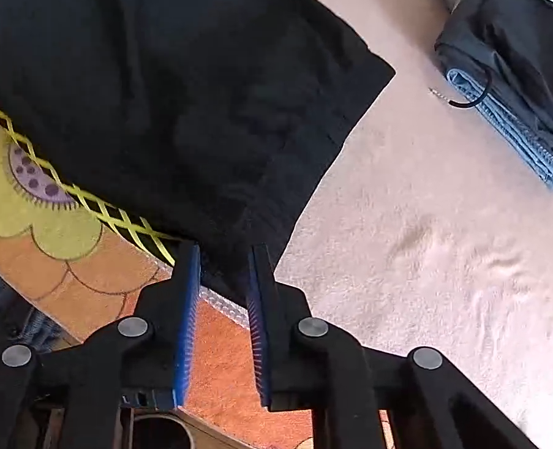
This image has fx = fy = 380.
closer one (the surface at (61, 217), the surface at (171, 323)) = the surface at (171, 323)
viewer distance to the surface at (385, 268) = 8.6in
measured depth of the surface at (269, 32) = 7.8in
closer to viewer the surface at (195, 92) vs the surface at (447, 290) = the surface at (195, 92)
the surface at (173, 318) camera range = 3.6in
